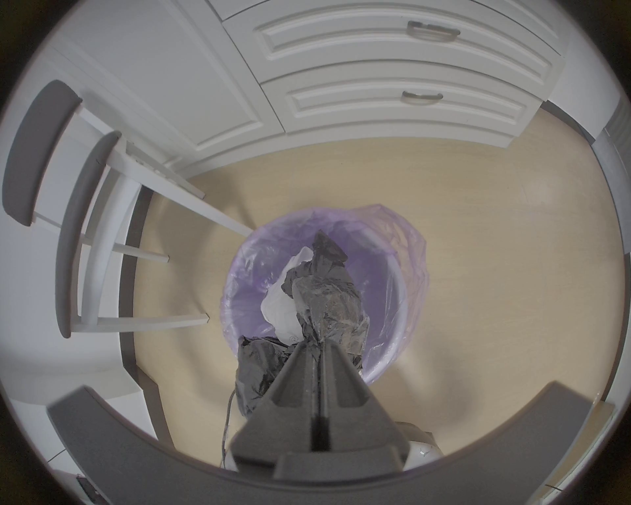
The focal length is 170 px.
Which sits further from the lens, the spot at x=315, y=272 or the spot at x=276, y=202? Farther: the spot at x=276, y=202
For the spot at x=377, y=186 and the spot at x=440, y=298, which is farther from the camera? I'd go with the spot at x=377, y=186.
Which is the closer of the two, the spot at x=296, y=202 or the spot at x=423, y=287? The spot at x=423, y=287 sits closer.
